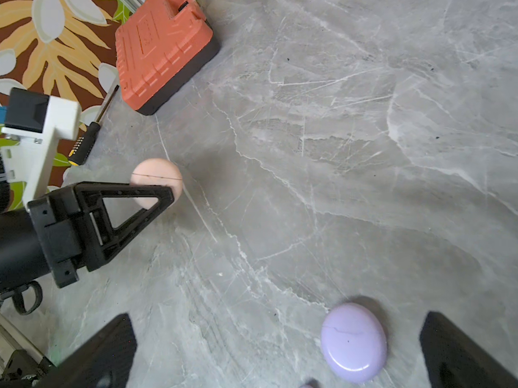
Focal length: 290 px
Quick check: width of the round lavender plastic case at (352,335)? A rough figure will do. Reply in plain English.
My estimate is 5 centimeters.
What's the distance to the round lavender plastic case at (352,335) from the camera position? A rough figure will do. Reply in plain English.
I'd estimate 21 centimeters.
